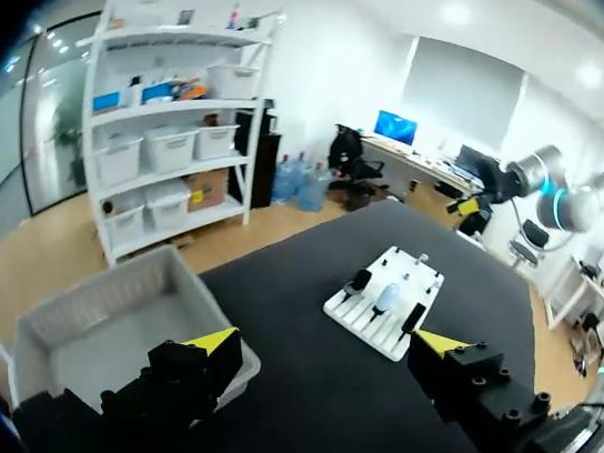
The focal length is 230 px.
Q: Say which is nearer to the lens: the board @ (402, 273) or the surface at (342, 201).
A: the board @ (402, 273)
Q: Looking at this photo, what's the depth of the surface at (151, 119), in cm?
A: 134.1 cm
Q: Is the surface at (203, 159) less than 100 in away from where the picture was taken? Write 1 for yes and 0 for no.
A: 1
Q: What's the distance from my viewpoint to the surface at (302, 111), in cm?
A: 225.3 cm
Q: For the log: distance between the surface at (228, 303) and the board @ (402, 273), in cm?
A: 36.8 cm
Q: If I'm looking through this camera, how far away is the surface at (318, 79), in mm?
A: 2126 mm
